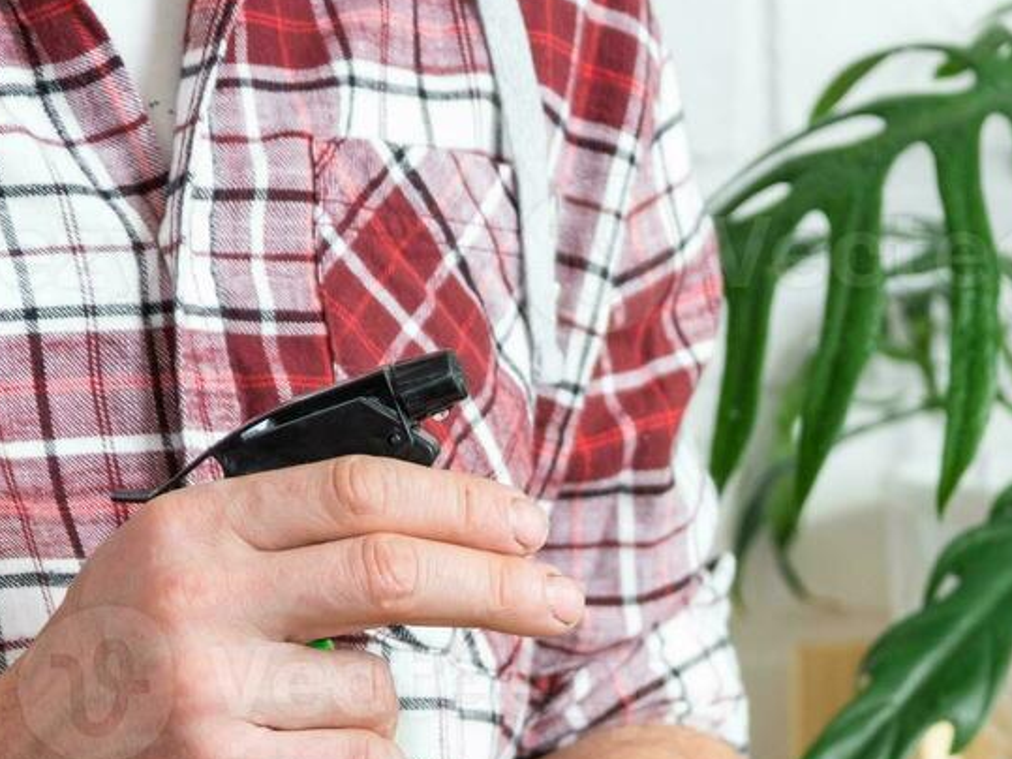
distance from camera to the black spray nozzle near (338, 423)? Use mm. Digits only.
790
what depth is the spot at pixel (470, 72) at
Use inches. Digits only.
37.9
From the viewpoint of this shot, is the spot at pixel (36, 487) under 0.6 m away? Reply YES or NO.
NO
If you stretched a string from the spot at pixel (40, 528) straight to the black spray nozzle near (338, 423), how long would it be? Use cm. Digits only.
11.7
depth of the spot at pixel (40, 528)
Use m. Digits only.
0.865
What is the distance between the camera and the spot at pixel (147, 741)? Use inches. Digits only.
30.8
